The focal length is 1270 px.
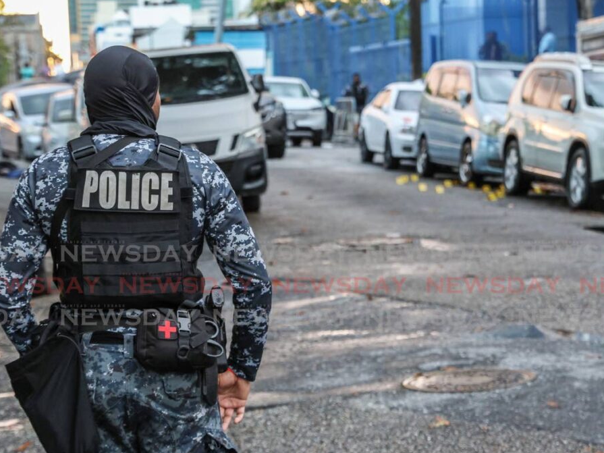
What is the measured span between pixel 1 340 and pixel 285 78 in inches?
950

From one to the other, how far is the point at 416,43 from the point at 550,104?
13.5 meters

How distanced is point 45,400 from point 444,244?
9.02 metres

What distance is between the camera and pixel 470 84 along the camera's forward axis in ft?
63.9

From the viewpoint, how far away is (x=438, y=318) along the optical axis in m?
8.28

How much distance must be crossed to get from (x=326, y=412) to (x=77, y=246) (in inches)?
115

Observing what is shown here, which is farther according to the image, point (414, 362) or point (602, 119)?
point (602, 119)

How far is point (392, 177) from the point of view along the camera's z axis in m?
21.1

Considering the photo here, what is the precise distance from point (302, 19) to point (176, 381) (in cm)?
4879

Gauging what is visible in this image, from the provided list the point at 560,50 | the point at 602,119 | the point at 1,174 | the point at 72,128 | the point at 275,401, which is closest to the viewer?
the point at 275,401

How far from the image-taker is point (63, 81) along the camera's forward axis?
44.0m

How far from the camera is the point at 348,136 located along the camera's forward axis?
1395 inches

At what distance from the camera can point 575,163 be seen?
595 inches

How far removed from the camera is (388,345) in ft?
24.5

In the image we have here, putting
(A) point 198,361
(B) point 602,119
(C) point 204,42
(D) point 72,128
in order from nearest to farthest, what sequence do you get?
(A) point 198,361 → (B) point 602,119 → (D) point 72,128 → (C) point 204,42

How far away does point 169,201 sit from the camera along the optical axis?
10.7 ft

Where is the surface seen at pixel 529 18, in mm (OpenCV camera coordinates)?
(5712, -5221, 31866)

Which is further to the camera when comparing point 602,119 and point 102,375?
point 602,119

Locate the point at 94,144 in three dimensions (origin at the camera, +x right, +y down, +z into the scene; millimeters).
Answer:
(-539, -213, 3296)

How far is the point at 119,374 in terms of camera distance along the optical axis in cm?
322

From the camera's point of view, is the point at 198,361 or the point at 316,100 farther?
the point at 316,100

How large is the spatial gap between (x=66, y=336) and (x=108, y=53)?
29.3 inches

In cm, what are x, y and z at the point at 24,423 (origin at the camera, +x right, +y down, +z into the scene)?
(-131, 93, 600)
